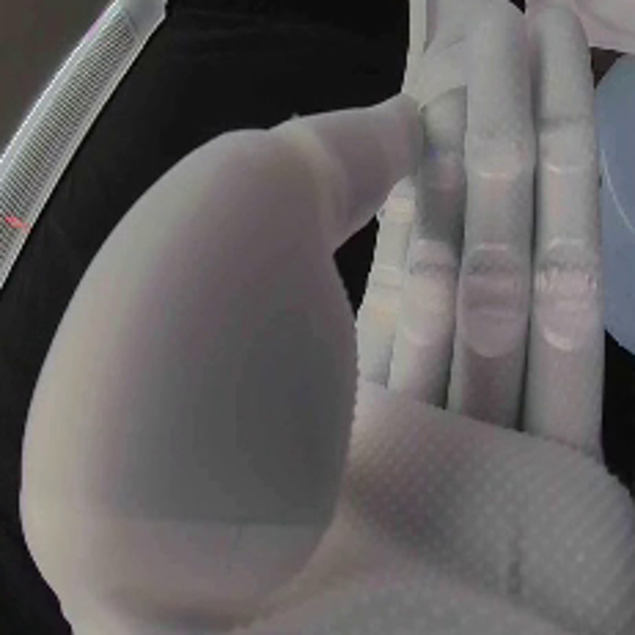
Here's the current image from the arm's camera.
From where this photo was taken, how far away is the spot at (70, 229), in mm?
1134 millimetres
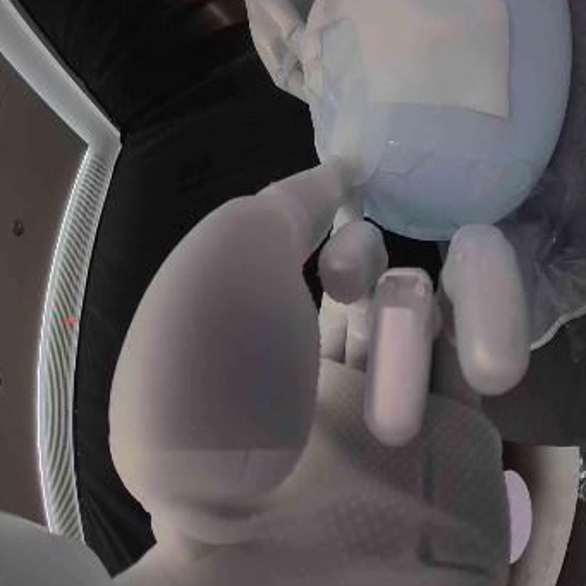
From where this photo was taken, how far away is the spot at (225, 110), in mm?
935 millimetres
